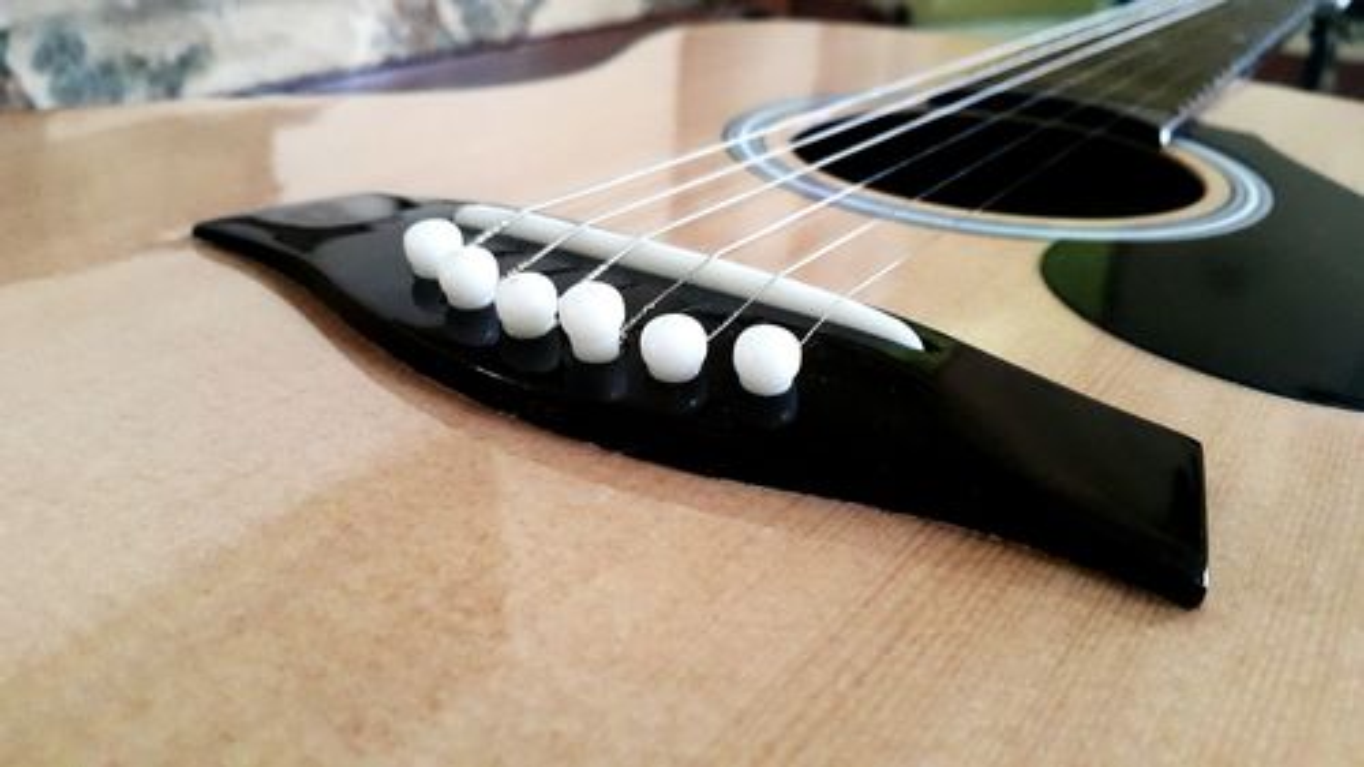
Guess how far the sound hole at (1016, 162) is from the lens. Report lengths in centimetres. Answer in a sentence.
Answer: From where the picture was taken, the sound hole at (1016, 162) is about 36.2 cm away.
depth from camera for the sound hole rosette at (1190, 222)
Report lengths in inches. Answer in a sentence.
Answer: Looking through the camera, the sound hole rosette at (1190, 222) is about 12.8 in away.
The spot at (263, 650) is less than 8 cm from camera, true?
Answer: no
